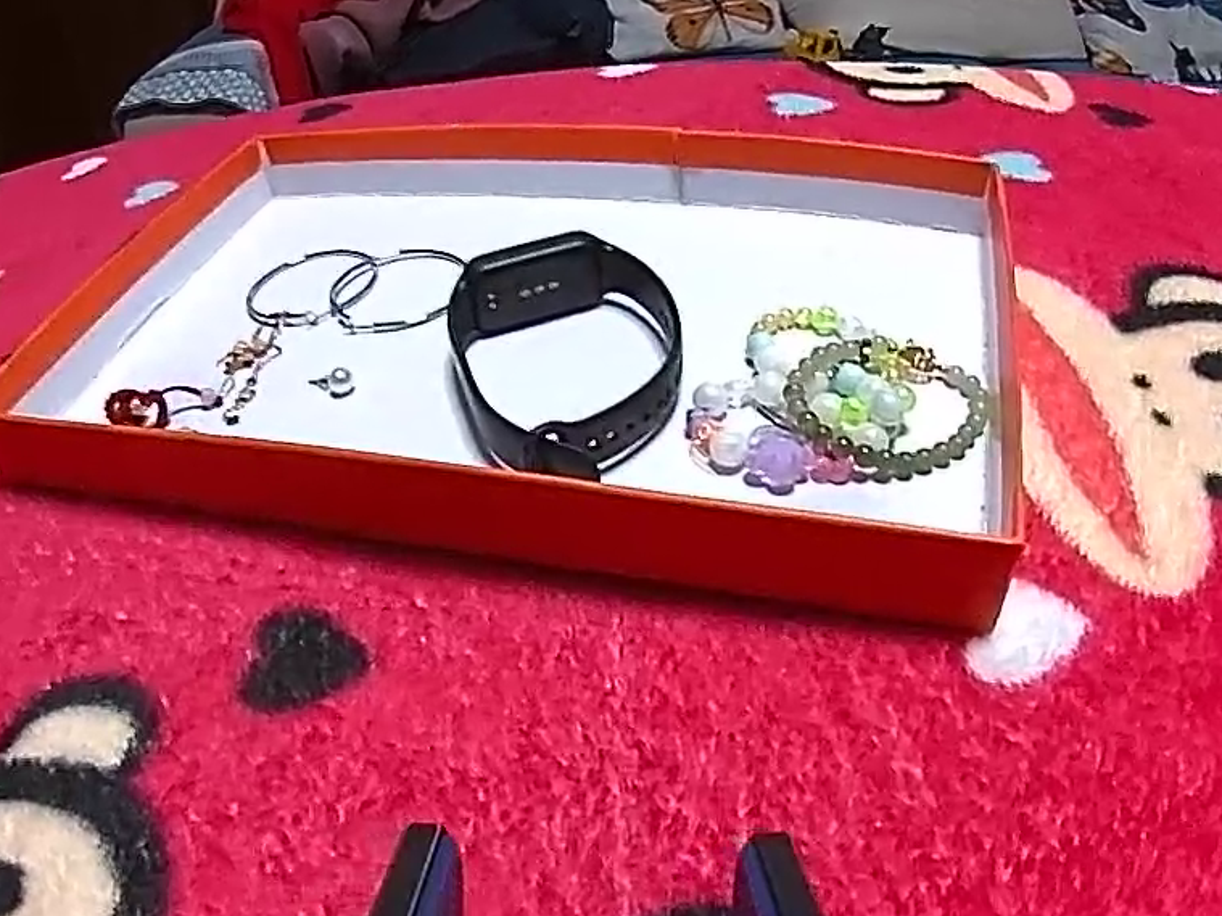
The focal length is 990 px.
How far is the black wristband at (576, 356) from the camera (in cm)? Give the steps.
Physical size ≈ 6.7 cm
Edge pixels: (460, 384), (679, 333)
Size in the image = √((679 − 460)² + (384 − 333)²) = 225 px
Distance from the camera = focal length × physical size ÷ size in the image = 990 × 6.7 ÷ 225 = 29.5 cm
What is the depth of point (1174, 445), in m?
0.241
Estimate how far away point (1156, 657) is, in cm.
19.7
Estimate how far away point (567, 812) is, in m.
0.191
